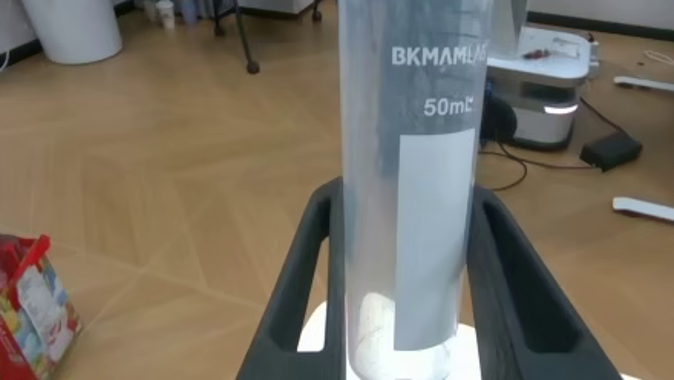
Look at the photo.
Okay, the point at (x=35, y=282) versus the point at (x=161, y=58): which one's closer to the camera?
The point at (x=35, y=282).
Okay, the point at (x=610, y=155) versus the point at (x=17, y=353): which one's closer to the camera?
The point at (x=17, y=353).
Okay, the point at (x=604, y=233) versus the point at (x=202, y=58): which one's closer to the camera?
The point at (x=604, y=233).
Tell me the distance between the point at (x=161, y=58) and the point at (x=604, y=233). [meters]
~2.07 m.
